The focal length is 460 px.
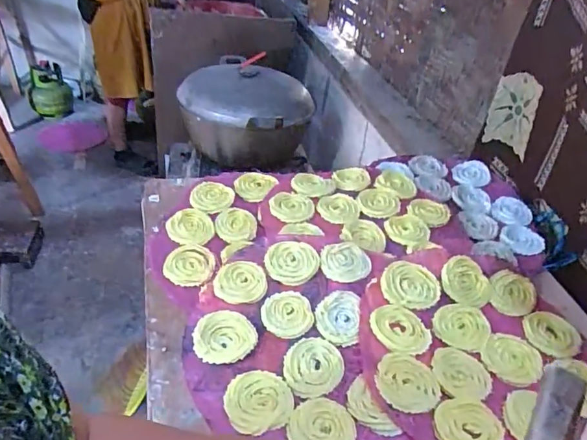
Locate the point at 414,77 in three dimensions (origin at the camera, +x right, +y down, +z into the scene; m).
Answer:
(0.418, -0.493, 1.612)

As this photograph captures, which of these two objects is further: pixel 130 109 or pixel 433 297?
pixel 130 109

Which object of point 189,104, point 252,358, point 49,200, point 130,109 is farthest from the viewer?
point 130,109

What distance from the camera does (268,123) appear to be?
1418mm

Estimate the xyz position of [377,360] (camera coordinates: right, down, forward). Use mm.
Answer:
(107, 181, 582)

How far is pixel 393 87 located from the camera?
169.0 centimetres

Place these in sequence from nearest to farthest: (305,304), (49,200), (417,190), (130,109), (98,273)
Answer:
(305,304), (417,190), (98,273), (49,200), (130,109)

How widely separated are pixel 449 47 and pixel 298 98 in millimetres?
502

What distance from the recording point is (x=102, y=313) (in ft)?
5.80

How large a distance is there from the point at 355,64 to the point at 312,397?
163.7 cm

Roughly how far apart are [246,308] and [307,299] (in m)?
0.09

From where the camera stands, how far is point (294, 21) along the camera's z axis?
211.5 cm

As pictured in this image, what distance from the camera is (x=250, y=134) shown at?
4.824 ft

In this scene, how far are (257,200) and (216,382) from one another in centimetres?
36.6

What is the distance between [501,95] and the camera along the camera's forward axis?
90.7 centimetres

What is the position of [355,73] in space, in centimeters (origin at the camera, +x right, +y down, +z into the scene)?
(24.7, -58.7, 186.7)

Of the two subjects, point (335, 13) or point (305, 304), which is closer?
point (305, 304)

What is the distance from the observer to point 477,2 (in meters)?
1.17

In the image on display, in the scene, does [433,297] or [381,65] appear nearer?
[433,297]

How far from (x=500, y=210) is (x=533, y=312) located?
24.0 cm

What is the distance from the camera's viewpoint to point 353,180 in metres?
0.88

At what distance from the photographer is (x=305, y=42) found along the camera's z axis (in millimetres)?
2135

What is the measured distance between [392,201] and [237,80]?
962 mm
